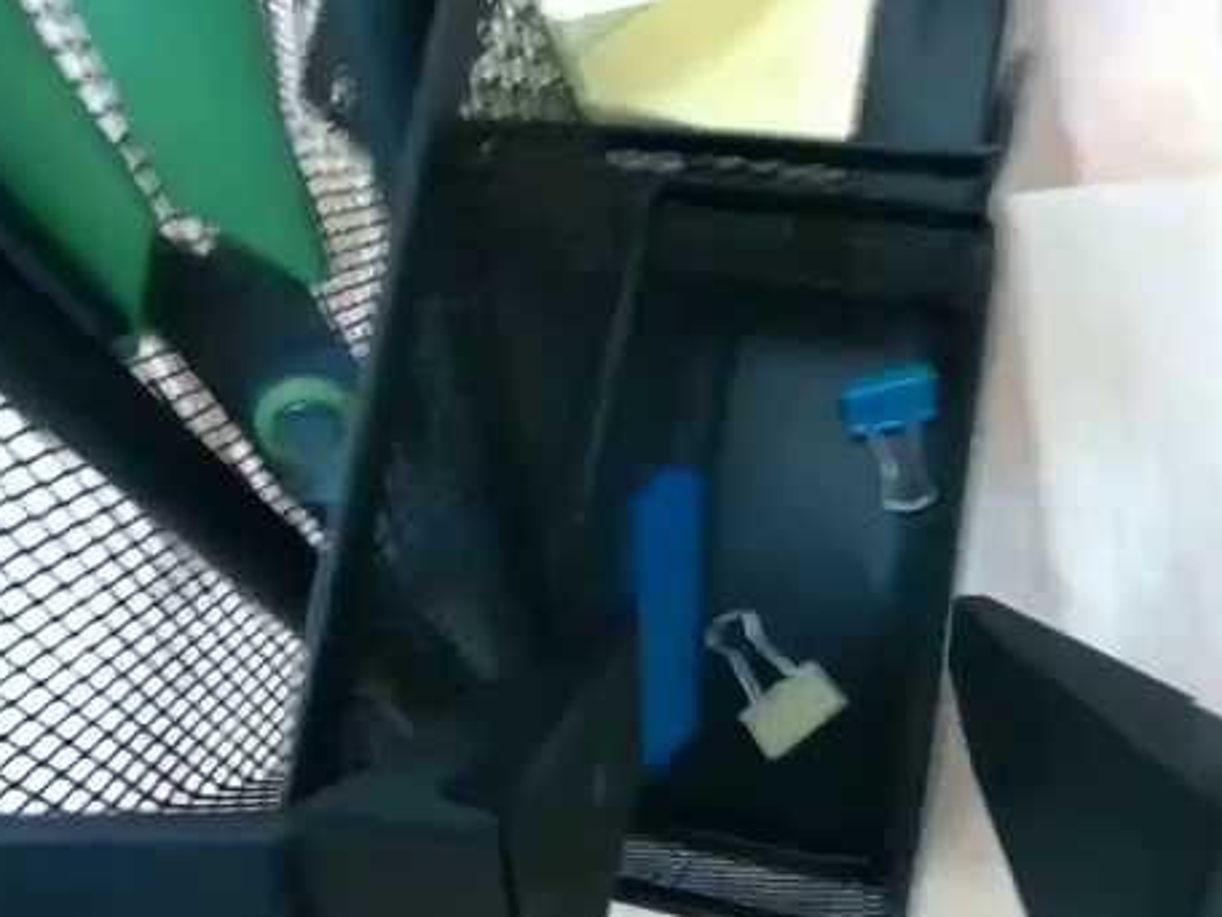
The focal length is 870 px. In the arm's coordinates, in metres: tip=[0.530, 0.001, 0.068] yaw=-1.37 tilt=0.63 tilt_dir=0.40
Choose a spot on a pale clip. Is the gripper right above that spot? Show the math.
Pale clip: pixel (770, 695)
Going straight down, the gripper lands at: (816, 657)
Gap right in the image ≈ -0.008 m
Gap up in the image ≈ -0.006 m
Image right, in the arm's axes = (cos(yaw), sin(yaw)) = (cos(-1.37), sin(-1.37)) = (0.199, -0.980)
Image up, in the arm's axes = (-sin(yaw), cos(yaw)) = (0.980, 0.199)
Move = gap right · image right + gap up · image up = -0.008 · (0.199, -0.980) + (-0.006) · (0.980, 0.199) = (-0.007, 0.007) m
Goal = tip + move = (0.530, 0.001) + (-0.007, 0.007) = (0.523, 0.008) m
Length of the move = √((-0.007)² + 0.007²) = 0.010 m
Lined up (within 0.02 m)? 0.010 < 0.02, so yes
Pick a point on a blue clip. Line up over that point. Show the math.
Blue clip: pixel (888, 419)
Going straight down, the gripper lands at: (816, 657)
Gap right in the image ≈ 0.013 m
Gap up in the image ≈ 0.040 m
Image right, in the arm's axes = (cos(yaw), sin(yaw)) = (cos(-1.37), sin(-1.37)) = (0.199, -0.980)
Image up, in the arm's axes = (-sin(yaw), cos(yaw)) = (0.980, 0.199)
Move = gap right · image right + gap up · image up = 0.013 · (0.199, -0.980) + 0.040 · (0.980, 0.199) = (0.042, -0.005) m
Goal = tip + move = (0.530, 0.001) + (0.042, -0.005) = (0.572, -0.004) m
Length of the move = √(0.042² + (-0.005)²) = 0.042 m
Already lined up (within 0.02 m)? 0.042 ≥ 0.02, so no
